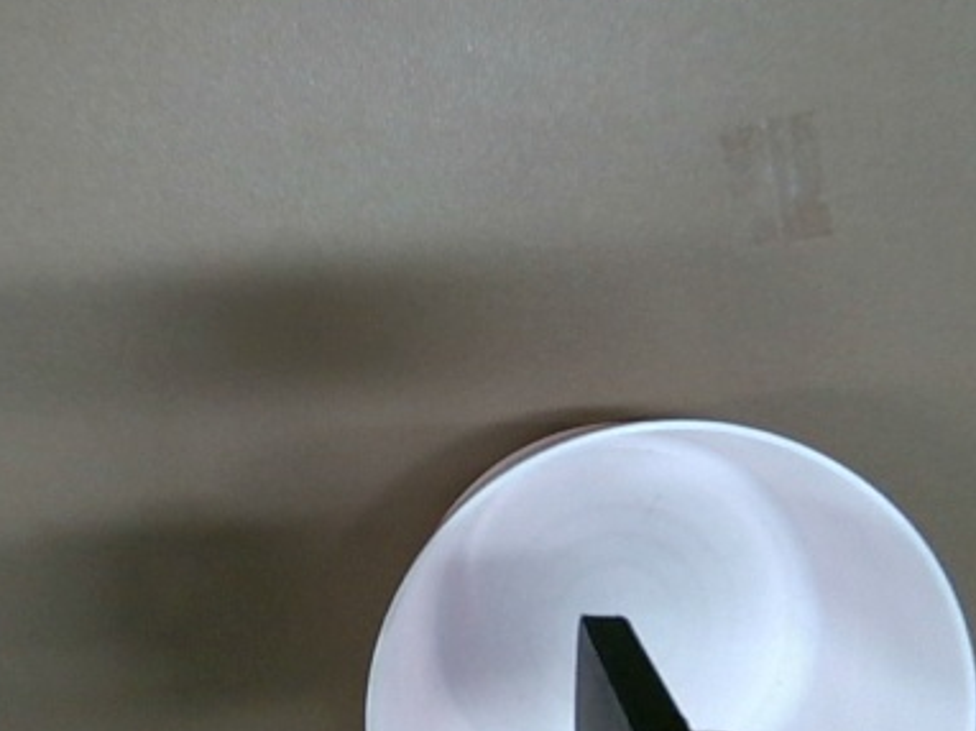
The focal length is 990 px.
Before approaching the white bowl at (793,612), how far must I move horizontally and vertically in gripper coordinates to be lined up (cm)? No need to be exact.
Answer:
11cm to the right / 3cm down.
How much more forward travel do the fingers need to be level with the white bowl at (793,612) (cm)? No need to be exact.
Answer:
6cm.
